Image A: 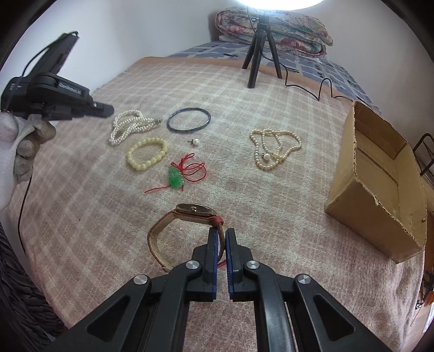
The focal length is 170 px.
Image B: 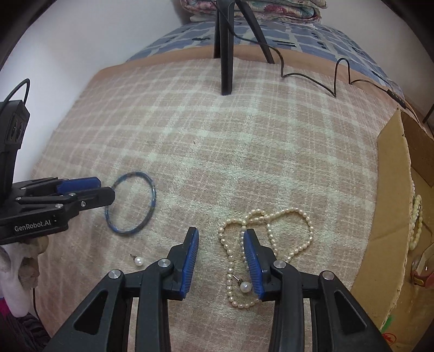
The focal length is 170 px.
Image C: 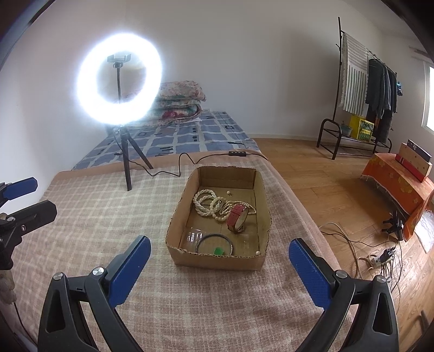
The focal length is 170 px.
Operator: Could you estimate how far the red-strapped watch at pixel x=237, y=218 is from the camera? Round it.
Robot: About 31 centimeters.
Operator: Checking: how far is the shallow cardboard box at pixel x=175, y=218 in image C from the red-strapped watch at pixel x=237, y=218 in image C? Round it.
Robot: About 12 centimeters.
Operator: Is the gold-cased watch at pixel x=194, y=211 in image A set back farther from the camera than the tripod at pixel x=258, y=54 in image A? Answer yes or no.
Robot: No.
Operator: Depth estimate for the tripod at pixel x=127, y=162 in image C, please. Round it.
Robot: About 47 centimeters.
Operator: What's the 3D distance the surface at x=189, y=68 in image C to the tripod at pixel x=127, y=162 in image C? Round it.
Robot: About 134 centimeters.
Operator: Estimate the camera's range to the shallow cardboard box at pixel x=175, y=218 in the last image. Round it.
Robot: About 30 centimeters.
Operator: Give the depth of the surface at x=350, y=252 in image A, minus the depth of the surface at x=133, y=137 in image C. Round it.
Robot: -80 centimeters.
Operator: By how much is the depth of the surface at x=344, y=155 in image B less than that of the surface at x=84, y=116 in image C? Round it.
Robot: 58 centimeters.
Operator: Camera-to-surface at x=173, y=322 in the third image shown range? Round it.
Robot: About 19 centimeters.
